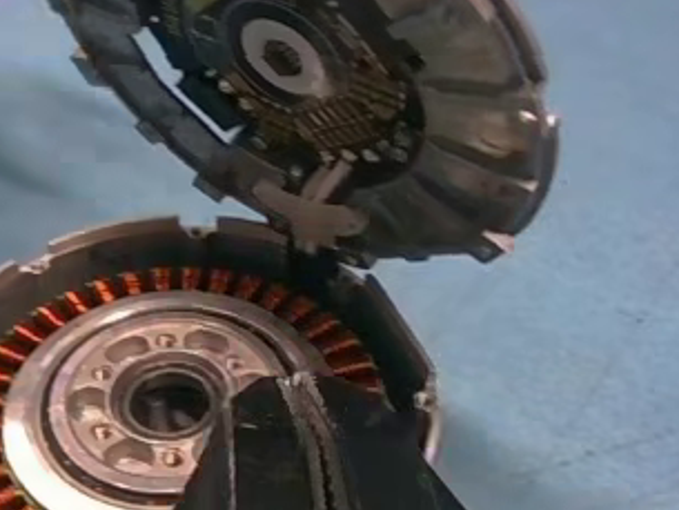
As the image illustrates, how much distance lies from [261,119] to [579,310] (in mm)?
99

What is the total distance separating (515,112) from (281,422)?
5.9 cm

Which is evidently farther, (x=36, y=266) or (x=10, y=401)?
(x=36, y=266)

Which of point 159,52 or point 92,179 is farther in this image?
point 92,179

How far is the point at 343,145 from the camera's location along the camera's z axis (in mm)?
158

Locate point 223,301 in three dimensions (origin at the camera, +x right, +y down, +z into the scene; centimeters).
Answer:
(-2.4, 1.0, 17.9)

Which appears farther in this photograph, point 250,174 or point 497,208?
point 250,174

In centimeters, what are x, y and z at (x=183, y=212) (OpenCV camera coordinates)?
(-4.4, -1.2, 24.4)

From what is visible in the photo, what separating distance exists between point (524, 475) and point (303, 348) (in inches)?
2.11

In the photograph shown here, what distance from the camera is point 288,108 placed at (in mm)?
159

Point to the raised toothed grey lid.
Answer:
(303, 25)

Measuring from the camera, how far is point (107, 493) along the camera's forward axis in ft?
0.462

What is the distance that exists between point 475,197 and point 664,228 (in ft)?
0.391

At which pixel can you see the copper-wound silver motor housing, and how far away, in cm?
[161, 442], 14.9 cm

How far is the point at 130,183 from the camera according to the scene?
0.253 m

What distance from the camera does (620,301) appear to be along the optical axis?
0.225 m

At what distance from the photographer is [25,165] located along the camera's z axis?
10.16 inches

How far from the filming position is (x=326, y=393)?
0.092 metres

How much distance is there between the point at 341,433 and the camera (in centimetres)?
8.4
